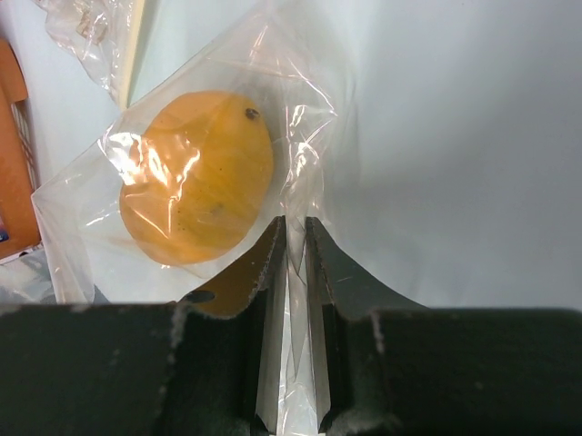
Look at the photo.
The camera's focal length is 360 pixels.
The depth at the spot at pixel column 29, row 228 is 566 millimetres.
In this photo, of the spot at pixel column 500, row 256 and the spot at pixel column 131, row 336, the more distant one is the spot at pixel column 500, row 256.
The direct distance between the spot at pixel column 131, row 336 and the spot at pixel column 376, row 186 works out to 131 millimetres.
Given the spot at pixel column 376, row 186 and the spot at pixel column 172, row 84, the farther one from the lens is the spot at pixel column 172, row 84.
As the crow flies, the spot at pixel column 195, row 164 to the spot at pixel column 500, row 256 is 123 millimetres.
The estimated distance from the spot at pixel column 132, row 188 to the spot at pixel column 29, row 228 is 527 millimetres.
